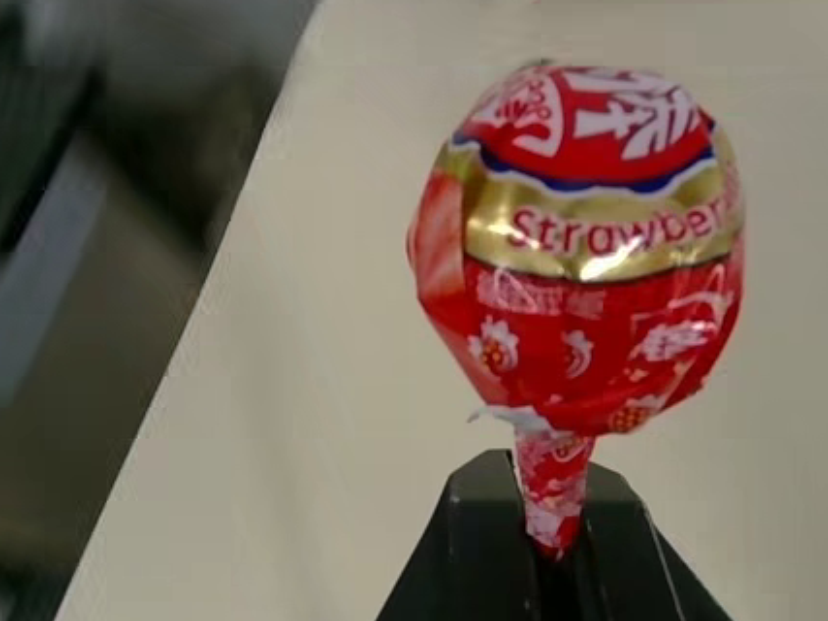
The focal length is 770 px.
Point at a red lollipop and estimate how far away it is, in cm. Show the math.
Pixel: (580, 235)
Edges: (474, 387), (700, 108)
Apparent size = √((700 - 474)² + (387 - 108)²) = 359 px
Real size ≈ 3.1 cm
Distance from the camera = focal length × real size / apparent size = 770 × 3.1 / 359 = 6.6 cm
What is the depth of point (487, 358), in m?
0.065
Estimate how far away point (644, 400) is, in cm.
6.5
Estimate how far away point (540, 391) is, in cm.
6.4
